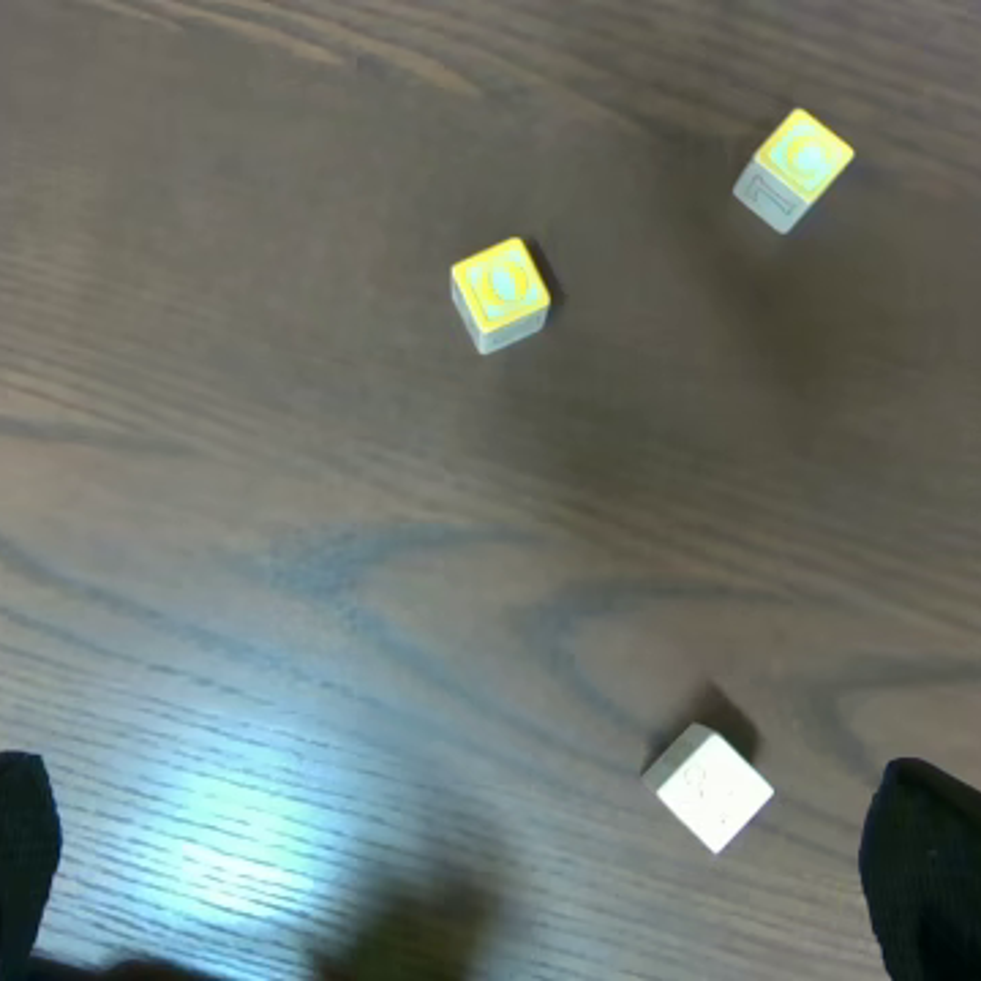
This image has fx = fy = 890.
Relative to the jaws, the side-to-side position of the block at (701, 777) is 8.8 centimeters to the right.
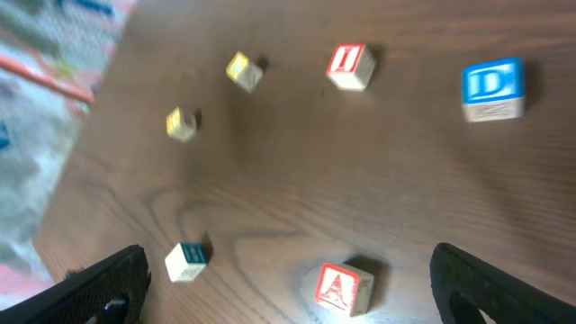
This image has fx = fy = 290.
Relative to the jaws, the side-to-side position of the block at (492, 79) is 13.2 centimeters to the right.
